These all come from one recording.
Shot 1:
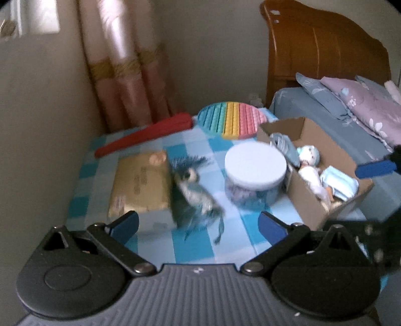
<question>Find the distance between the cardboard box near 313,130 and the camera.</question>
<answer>About 0.349 m</answer>
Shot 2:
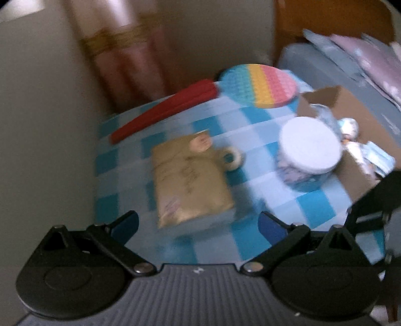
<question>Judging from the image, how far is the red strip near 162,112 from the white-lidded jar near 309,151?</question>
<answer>About 0.302 m</answer>
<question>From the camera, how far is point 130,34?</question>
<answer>About 0.333 m</answer>
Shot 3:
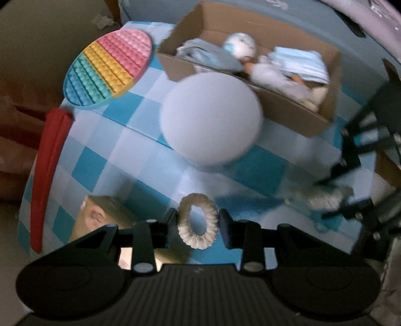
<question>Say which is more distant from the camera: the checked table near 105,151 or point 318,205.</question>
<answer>The checked table near 105,151</answer>
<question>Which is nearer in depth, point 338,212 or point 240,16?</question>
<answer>Point 338,212</answer>
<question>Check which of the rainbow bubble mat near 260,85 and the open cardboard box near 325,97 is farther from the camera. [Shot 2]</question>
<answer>The rainbow bubble mat</answer>
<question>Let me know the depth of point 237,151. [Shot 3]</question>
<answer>About 0.159 m</answer>
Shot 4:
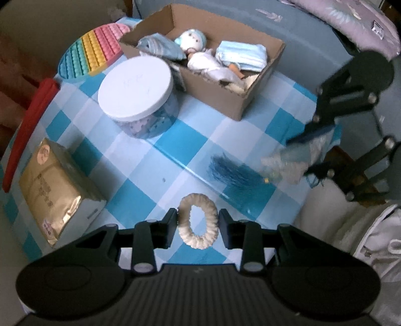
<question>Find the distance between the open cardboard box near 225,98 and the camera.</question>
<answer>About 0.209 m</answer>
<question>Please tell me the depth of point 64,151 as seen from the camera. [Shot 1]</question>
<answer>About 0.337 m</answer>
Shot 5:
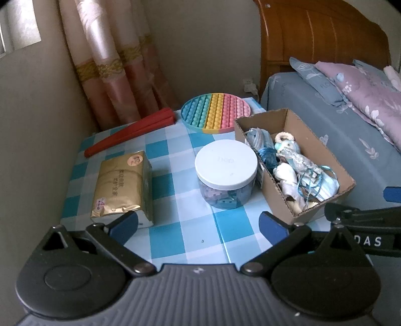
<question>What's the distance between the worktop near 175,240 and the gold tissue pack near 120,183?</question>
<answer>About 0.128 m</answer>
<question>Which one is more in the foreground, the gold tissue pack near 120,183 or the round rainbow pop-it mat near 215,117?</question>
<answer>The gold tissue pack</answer>
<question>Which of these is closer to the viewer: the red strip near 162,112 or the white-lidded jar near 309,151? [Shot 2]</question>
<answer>The white-lidded jar</answer>
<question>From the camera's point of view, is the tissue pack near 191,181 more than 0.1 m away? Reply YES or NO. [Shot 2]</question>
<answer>YES</answer>
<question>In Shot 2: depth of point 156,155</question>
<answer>About 0.265 m</answer>
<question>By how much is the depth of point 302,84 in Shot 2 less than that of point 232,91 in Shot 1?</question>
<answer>0.755 m</answer>
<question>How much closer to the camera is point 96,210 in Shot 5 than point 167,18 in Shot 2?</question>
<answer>0.490 m</answer>
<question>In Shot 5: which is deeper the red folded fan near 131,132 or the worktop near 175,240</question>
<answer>The red folded fan</answer>
